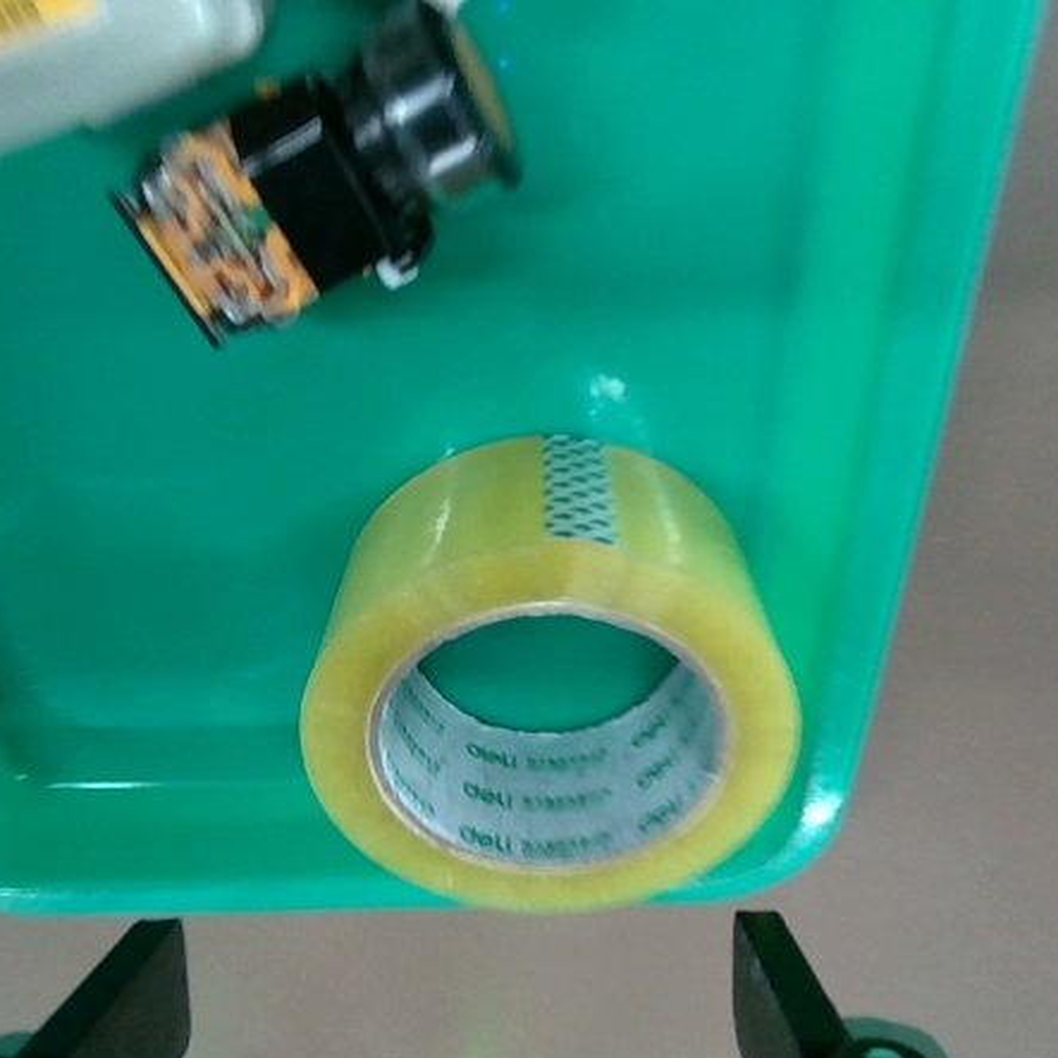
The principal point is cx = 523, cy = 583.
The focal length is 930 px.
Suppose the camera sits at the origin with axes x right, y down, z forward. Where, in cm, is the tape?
2.1, 6.0, 24.2
